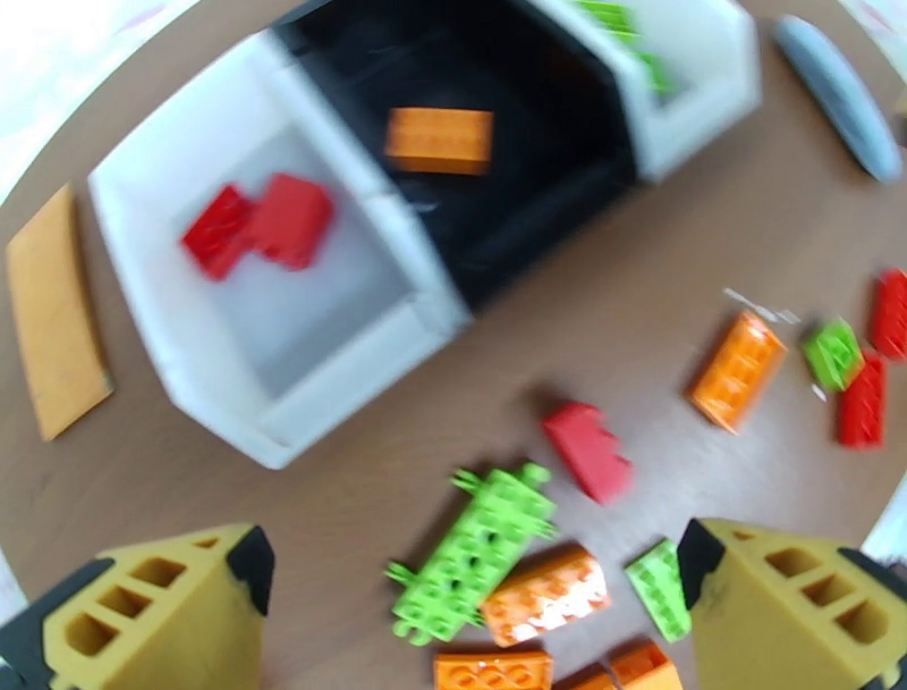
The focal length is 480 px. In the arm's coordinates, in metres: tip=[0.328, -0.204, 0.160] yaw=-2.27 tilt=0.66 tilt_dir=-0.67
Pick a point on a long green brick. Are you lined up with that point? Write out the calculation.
Long green brick: at (505, 513)
Where the gripper would land if lowered vertically: (472, 477)
Gap right in the image ~ 0.016 m
Gap up in the image ~ -0.017 m
Image right, in the arm's axes = (cos(yaw), sin(yaw)) = (cos(-2.27), sin(-2.27)) = (-0.644, -0.765)
Image up, in the arm's axes = (-sin(yaw), cos(yaw)) = (0.765, -0.644)
Move = gap right * image right + gap up * image up = 0.016 * (-0.644, -0.765) + (-0.017) * (0.765, -0.644) = (-0.023, -0.001) m
Goal = tip + move = (0.328, -0.204) + (-0.023, -0.001) = (0.305, -0.205) m
Distance to move = sqrt((-0.023)**2 + (-0.001)**2) = 0.023 m
Lined up (within 0.02 m)? 0.023 >= 0.02, so no
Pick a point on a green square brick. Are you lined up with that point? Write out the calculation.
Green square brick: at (653, 575)
Where the gripper would land if lowered vertically: (472, 477)
Gap right in the image ~ 0.101 m
Gap up in the image ~ -0.063 m
Image right, in the arm's axes = (cos(yaw), sin(yaw)) = (cos(-2.27), sin(-2.27)) = (-0.644, -0.765)
Image up, in the arm's axes = (-sin(yaw), cos(yaw)) = (0.765, -0.644)
Move = gap right * image right + gap up * image up = 0.101 * (-0.644, -0.765) + (-0.063) * (0.765, -0.644) = (-0.113, -0.037) m
Goal = tip + move = (0.328, -0.204) + (-0.113, -0.037) = (0.215, -0.241) m
Distance to move = sqrt((-0.113)**2 + (-0.037)**2) = 0.119 m
Lined up (within 0.02 m)? 0.119 >= 0.02, so no
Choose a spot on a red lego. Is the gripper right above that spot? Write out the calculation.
Red lego: at (587, 448)
Where the gripper would land if lowered vertically: (472, 477)
Gap right in the image ~ 0.053 m
Gap up in the image ~ 0.016 m
Image right, in the arm's axes = (cos(yaw), sin(yaw)) = (cos(-2.27), sin(-2.27)) = (-0.644, -0.765)
Image up, in the arm's axes = (-sin(yaw), cos(yaw)) = (0.765, -0.644)
Move = gap right * image right + gap up * image up = 0.053 * (-0.644, -0.765) + 0.016 * (0.765, -0.644) = (-0.022, -0.051) m
Goal = tip + move = (0.328, -0.204) + (-0.022, -0.051) = (0.306, -0.255) m
Distance to move = sqrt((-0.022)**2 + (-0.051)**2) = 0.056 m
Lined up (within 0.02 m)? 0.056 >= 0.02, so no
